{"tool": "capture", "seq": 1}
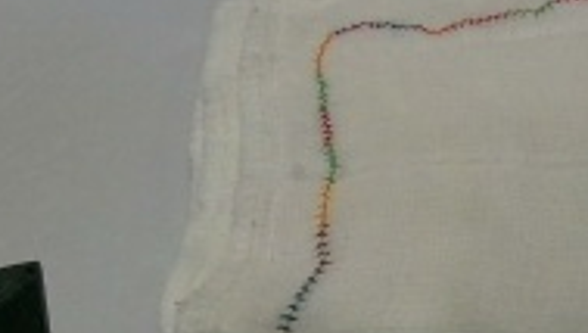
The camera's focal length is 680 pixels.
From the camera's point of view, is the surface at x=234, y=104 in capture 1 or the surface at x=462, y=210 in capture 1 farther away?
the surface at x=234, y=104 in capture 1
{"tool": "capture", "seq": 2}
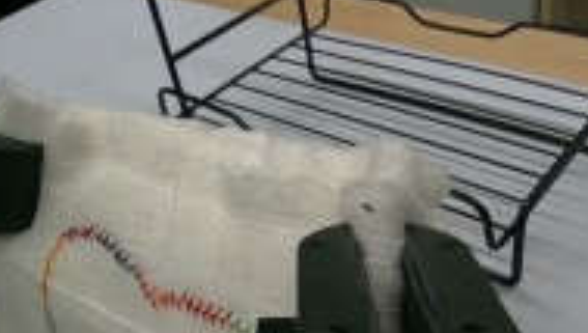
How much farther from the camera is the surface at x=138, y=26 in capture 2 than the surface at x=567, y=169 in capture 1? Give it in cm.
42 cm
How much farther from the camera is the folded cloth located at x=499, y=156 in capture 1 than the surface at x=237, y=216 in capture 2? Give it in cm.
4 cm
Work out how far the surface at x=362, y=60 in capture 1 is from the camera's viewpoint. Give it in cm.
20 cm
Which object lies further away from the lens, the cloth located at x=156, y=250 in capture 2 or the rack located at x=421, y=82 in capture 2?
the rack
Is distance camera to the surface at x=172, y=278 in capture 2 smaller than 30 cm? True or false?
true
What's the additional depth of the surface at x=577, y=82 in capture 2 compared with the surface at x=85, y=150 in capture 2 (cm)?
27 cm
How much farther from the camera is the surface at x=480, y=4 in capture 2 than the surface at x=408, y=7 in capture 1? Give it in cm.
137 cm
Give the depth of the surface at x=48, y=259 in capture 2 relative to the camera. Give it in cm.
16 cm
